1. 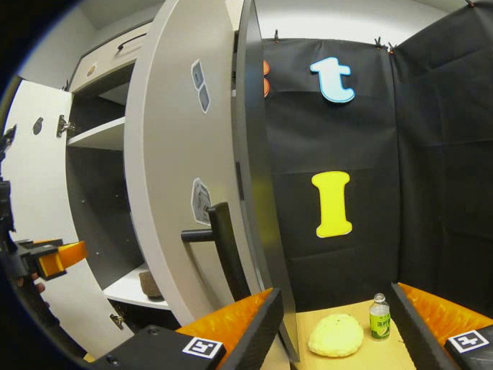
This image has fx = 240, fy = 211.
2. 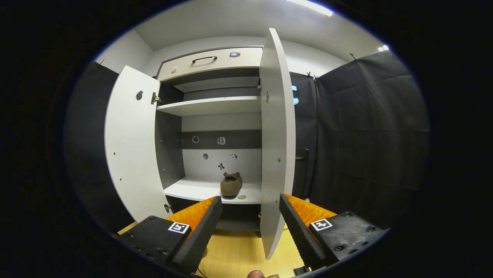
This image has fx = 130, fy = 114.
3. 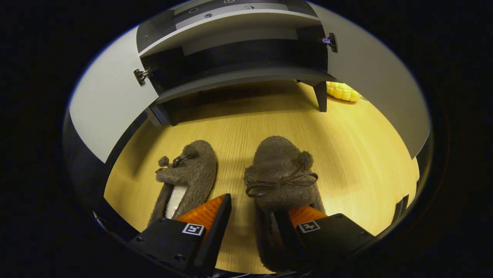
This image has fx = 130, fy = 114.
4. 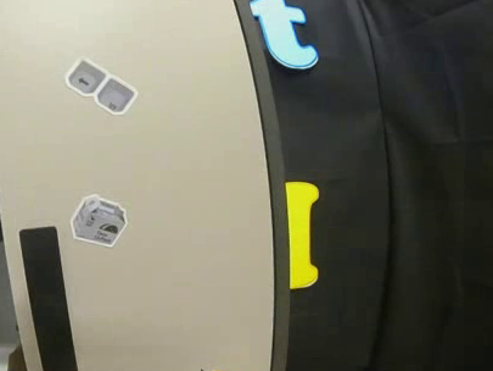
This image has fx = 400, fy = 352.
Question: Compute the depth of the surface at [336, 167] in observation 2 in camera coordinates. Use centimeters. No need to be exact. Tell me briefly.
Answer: It's 84 centimetres away.

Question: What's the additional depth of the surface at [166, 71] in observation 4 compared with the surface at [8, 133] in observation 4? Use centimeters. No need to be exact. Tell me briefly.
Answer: Depth difference is 6 centimetres.

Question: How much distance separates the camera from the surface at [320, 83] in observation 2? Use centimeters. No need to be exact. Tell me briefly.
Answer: Around 99 centimetres.

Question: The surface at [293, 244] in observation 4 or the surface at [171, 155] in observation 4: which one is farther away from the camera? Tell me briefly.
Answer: The surface at [293, 244] in observation 4 is farther.

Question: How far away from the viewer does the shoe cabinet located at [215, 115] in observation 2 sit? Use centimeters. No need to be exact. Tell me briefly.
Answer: That's 73 centimetres.

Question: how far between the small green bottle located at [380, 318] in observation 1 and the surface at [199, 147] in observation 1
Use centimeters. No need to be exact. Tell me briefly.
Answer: Close to 71 centimetres.

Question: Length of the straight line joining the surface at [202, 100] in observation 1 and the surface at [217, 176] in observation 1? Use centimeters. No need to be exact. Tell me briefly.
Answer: About 10 centimetres apart.

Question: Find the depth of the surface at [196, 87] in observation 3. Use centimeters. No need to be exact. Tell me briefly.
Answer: Estimated at 23 centimetres.

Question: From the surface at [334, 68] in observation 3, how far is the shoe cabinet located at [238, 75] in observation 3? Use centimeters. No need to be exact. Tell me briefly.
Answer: Somewhere around 21 centimetres.

